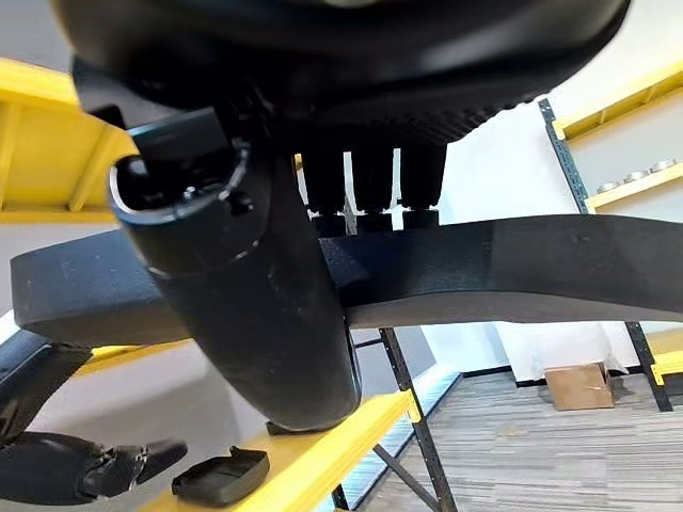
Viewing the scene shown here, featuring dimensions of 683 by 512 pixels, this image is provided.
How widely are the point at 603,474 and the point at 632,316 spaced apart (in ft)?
5.453

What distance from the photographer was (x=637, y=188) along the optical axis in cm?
121.2

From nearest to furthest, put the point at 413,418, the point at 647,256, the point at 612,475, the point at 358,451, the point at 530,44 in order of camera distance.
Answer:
the point at 530,44 → the point at 647,256 → the point at 358,451 → the point at 413,418 → the point at 612,475

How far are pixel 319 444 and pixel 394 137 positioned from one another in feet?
2.475

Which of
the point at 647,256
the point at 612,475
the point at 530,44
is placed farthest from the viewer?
the point at 612,475

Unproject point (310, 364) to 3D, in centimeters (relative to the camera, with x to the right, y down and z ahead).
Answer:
(-0.7, 2.3, 7.5)

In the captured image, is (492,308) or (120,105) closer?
(120,105)

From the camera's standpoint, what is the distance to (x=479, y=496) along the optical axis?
1.344 meters

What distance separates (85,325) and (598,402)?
2176 millimetres

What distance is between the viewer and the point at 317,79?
4.8 centimetres

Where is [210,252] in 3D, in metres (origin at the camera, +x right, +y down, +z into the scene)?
(-0.022, -0.002, 0.055)

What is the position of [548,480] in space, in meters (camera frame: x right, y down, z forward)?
(0.838, 0.873, 1.293)

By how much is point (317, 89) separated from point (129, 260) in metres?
0.091

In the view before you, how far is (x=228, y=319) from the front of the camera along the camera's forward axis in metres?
0.064

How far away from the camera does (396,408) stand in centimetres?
78.9

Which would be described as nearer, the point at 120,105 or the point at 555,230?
the point at 120,105

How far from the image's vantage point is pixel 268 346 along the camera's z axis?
6.9cm

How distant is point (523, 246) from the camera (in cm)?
8.4

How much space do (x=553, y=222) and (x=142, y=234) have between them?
94 mm

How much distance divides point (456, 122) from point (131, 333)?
5.13 inches

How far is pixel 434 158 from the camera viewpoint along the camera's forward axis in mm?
95

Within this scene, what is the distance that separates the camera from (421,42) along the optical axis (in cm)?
4.3

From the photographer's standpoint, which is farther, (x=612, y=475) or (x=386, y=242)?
(x=612, y=475)
